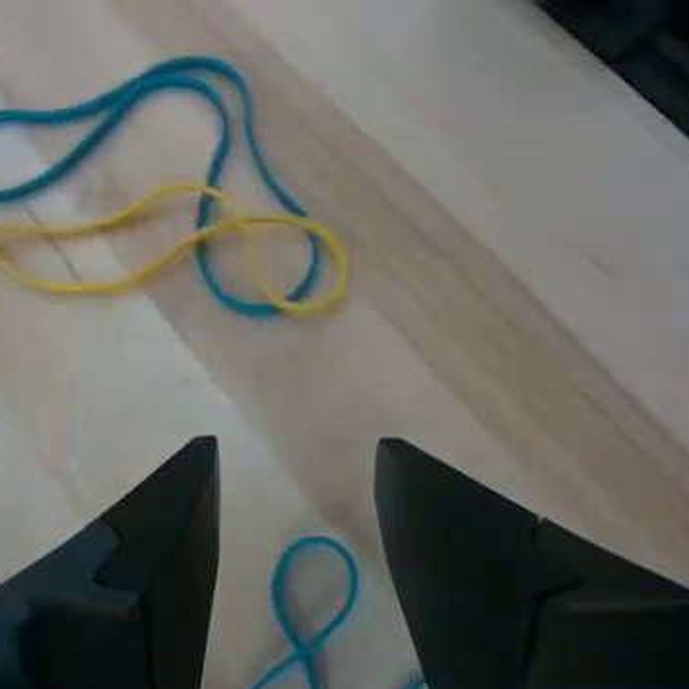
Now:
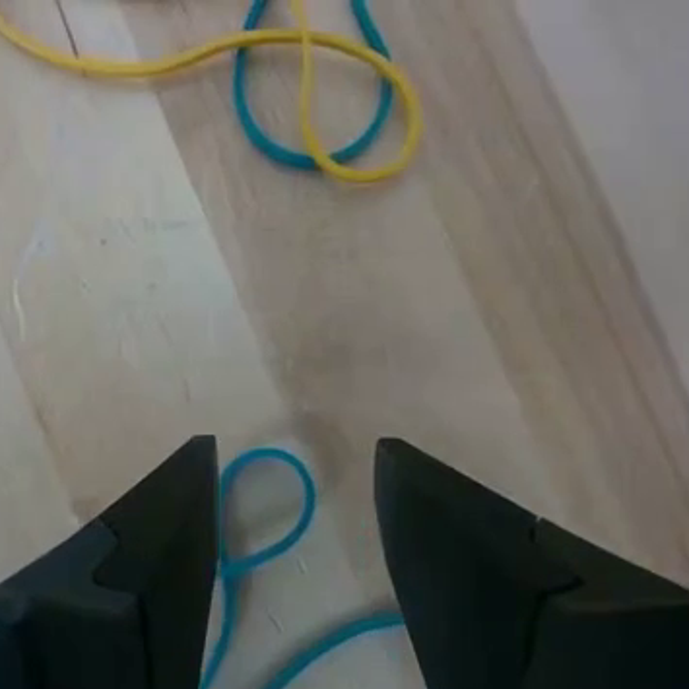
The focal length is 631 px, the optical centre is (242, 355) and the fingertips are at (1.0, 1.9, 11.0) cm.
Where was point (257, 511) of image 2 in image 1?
[315, 594]
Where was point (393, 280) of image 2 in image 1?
[363, 375]
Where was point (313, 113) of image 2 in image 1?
[263, 272]
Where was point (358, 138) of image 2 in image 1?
[302, 280]
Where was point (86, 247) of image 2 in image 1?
[118, 418]
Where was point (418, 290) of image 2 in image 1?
[385, 377]
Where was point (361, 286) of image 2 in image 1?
[341, 386]
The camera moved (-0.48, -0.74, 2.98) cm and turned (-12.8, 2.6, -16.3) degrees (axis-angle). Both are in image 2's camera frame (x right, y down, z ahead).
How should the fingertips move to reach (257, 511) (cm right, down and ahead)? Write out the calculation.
Same point in image 1: (315, 594)
Lens distortion: small
Without the rotation = (315, 594) rotated by (12.8, -2.6, 16.3) degrees = (236, 451)
Parallax in y = 451 - 511 = -60 px
Pixels from centre = 451 - 355 = 96 px
Depth = (focal length * move down - pixels from centre * move ahead) / parallax = (631 * (-0.74) - 96 * 2.98) / (-60) = (-466.94 - 286.08) / (-60) = -753.02 / (-60) = 12.6 cm
Right of the camera = (x - centre x) * depth / focal length = (257 - 242) * 12.6 / 631 = 0.3 cm
Down from the camera = (y - centre y) * depth / focal length = (511 - 355) * 12.6 / 631 = 3.1 cm
Offset = (right, down, depth) - fingertips = (0.3, 3.1, 12.6) - (1.0, 1.9, 11.0) = (-0.7, 1.2, 1.6) cm
Between the fingers? maybe
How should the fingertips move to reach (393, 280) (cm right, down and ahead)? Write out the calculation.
Same point in image 1: (363, 375)
Lens distortion: small
Without the rotation = (363, 375) rotated by (12.8, -2.6, 16.3) degrees = (345, 264)
Parallax in x = 345 - 393 = -48 px
Pixels from centre = 345 - 242 = 103 px
Depth = (focal length * move right - pixels from centre * move ahead) / parallax = (631 * (-0.48) - 103 * 2.98) / (-48) = (-302.88 - 306.94) / (-48) = -609.82 / (-48) = 12.7 cm
Right of the camera = (x - centre x) * depth / focal length = (393 - 242) * 12.7 / 631 = 3.0 cm
Down from the camera = (y - centre y) * depth / focal length = (280 - 355) * 12.7 / 631 = -1.5 cm
Offset = (right, down, depth) - fingertips = (3.0, -1.5, 12.7) - (1.0, 1.9, 11.0) = (2.0, -3.4, 1.7) cm
Between the fingers? no
